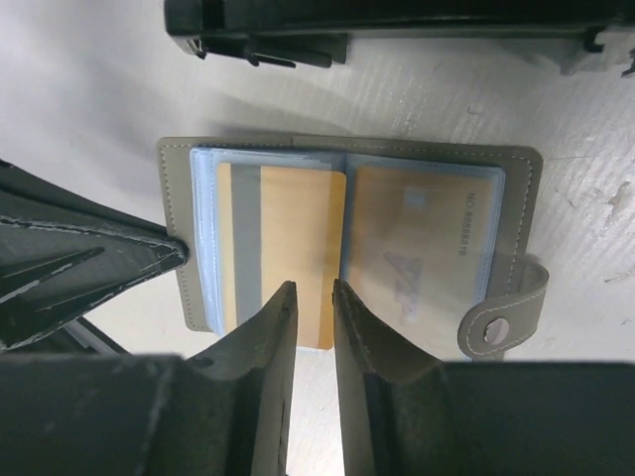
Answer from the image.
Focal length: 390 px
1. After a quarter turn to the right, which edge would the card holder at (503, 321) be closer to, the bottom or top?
Bottom
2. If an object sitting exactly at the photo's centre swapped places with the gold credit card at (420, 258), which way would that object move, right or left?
Right
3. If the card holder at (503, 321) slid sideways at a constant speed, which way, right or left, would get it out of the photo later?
Left
